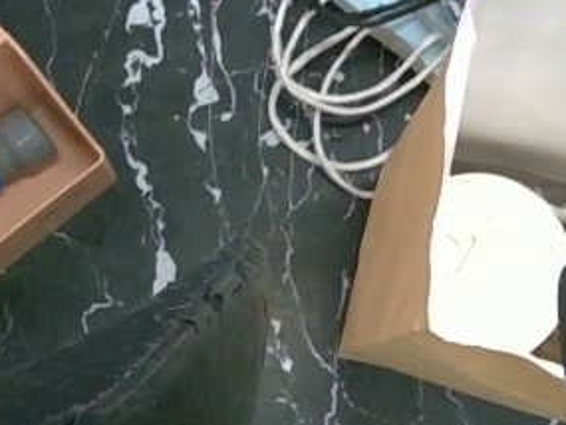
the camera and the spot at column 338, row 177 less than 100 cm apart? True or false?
true
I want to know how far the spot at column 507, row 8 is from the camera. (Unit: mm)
285 mm
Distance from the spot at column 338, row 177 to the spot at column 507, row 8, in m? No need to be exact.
0.23 m
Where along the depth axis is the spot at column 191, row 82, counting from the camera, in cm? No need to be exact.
52 cm
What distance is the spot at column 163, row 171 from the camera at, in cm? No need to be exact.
51 cm
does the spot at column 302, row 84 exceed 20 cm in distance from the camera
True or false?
true
